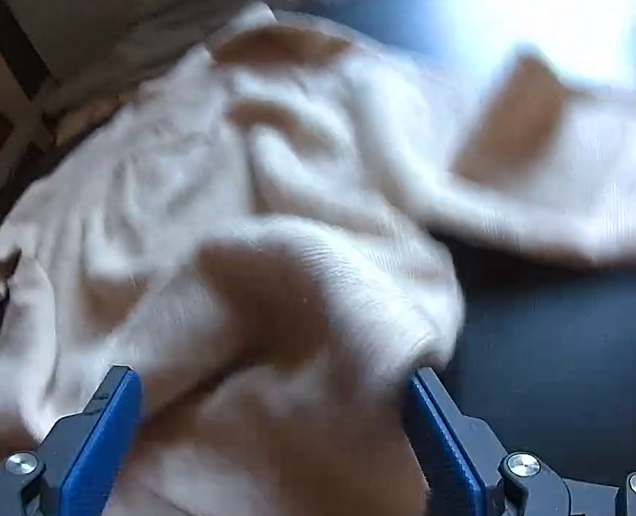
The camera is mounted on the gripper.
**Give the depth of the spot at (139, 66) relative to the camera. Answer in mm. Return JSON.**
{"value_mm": 826}

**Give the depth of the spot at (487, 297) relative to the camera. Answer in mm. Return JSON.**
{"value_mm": 224}

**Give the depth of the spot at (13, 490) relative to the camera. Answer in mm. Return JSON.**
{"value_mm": 61}

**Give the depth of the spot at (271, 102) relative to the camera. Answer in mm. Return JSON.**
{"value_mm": 346}

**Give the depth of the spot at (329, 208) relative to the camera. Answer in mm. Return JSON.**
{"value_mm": 259}

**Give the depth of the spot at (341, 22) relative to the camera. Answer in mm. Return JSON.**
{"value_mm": 458}

